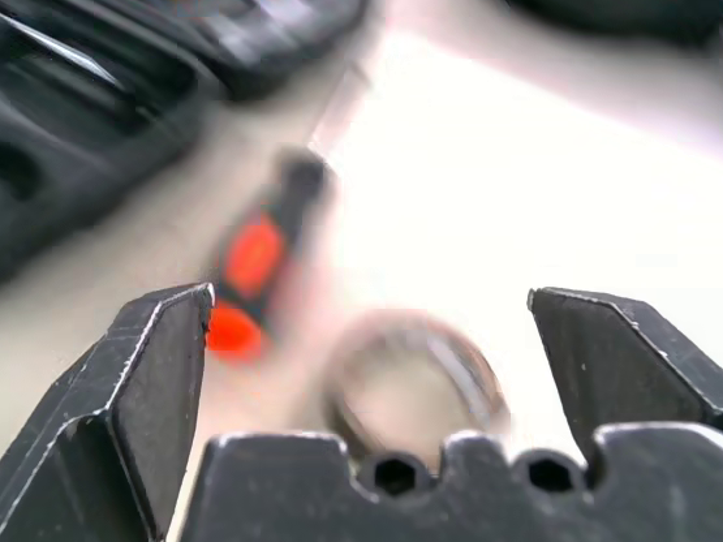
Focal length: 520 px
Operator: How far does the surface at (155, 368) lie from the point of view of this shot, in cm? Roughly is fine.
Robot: Approx. 7 cm
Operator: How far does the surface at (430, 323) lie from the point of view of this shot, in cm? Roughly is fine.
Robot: Approx. 18 cm
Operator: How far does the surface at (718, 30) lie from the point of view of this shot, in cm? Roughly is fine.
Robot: Approx. 35 cm
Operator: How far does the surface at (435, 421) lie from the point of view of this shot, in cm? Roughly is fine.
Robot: Approx. 16 cm
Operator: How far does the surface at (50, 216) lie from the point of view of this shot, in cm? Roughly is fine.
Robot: Approx. 16 cm
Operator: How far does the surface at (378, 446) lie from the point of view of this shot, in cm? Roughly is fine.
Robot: Approx. 15 cm
